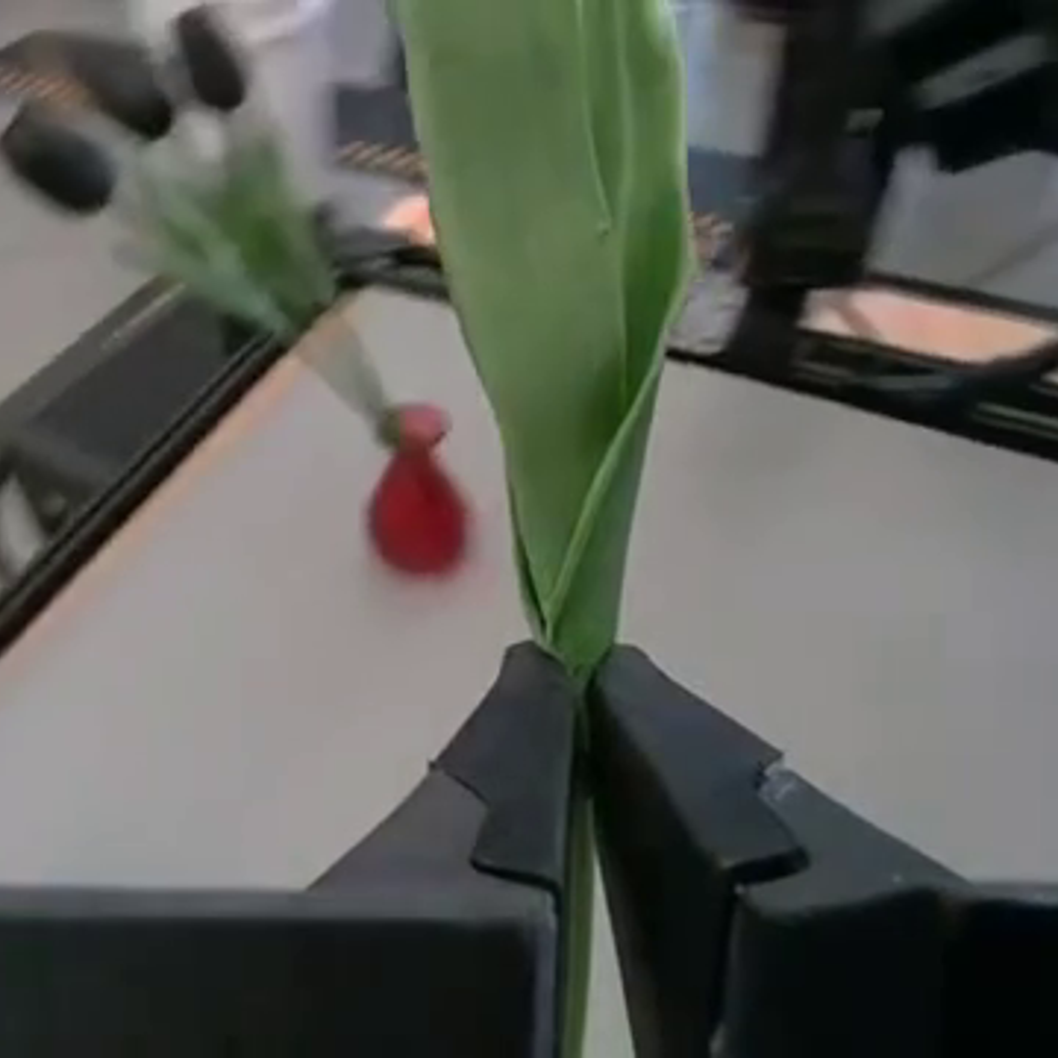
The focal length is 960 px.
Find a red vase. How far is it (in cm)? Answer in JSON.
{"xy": [421, 515], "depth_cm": 59.2}
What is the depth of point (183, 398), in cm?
72.5
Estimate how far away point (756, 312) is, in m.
0.727
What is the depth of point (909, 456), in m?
0.684
